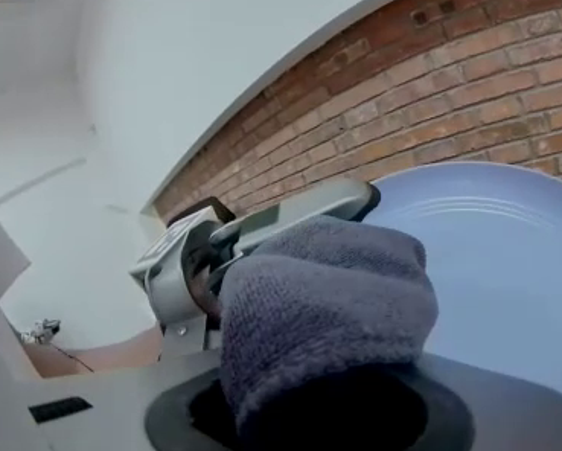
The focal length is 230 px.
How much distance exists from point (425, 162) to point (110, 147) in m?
2.515

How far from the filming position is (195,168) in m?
1.448

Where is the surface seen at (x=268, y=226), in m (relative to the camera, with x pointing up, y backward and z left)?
(0.000, -0.124, 0.007)

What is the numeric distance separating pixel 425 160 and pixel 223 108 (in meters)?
0.738

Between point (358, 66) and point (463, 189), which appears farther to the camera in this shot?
point (358, 66)

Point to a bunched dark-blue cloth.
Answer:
(331, 303)

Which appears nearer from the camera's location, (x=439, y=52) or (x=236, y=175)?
(x=439, y=52)

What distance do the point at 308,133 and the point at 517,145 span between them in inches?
26.45

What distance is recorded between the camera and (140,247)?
88.14 inches

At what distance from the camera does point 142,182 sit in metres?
1.728

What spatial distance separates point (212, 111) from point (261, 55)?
33.6 cm

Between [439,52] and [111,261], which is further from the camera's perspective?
[111,261]

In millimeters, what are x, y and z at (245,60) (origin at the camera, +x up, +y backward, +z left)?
(535, -658, 127)

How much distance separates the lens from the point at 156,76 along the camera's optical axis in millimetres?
993

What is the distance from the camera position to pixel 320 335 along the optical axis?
63mm

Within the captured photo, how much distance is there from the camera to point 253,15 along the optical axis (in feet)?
1.838

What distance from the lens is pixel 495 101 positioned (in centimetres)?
39.0

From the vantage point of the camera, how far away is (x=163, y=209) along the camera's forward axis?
220.2cm
